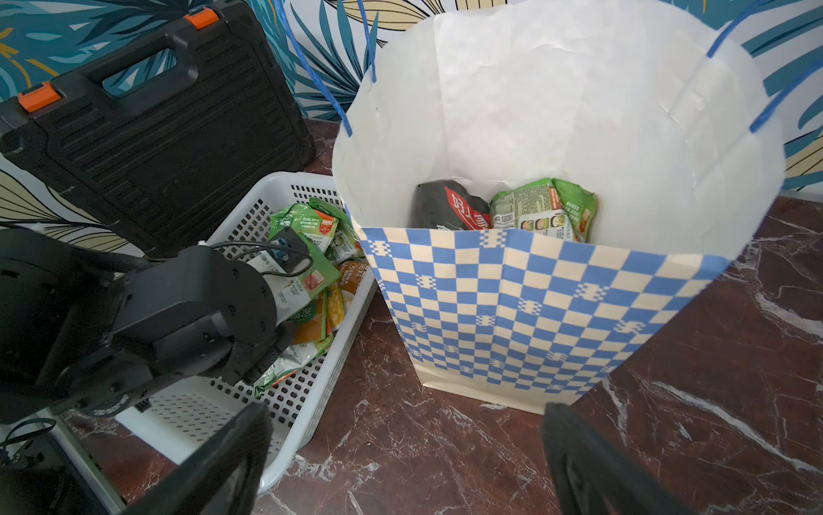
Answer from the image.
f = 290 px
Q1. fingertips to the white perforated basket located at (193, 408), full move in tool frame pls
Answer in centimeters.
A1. left by 26.2 centimeters, then down by 23.0 centimeters, then forward by 17.4 centimeters

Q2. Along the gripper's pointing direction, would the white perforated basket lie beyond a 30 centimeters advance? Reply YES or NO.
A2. NO

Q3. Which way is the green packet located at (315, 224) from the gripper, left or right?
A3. left

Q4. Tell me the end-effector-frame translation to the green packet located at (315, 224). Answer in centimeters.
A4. left by 14.5 centimeters, then down by 7.9 centimeters, then forward by 36.9 centimeters

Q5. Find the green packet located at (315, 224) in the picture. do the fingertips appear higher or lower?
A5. lower

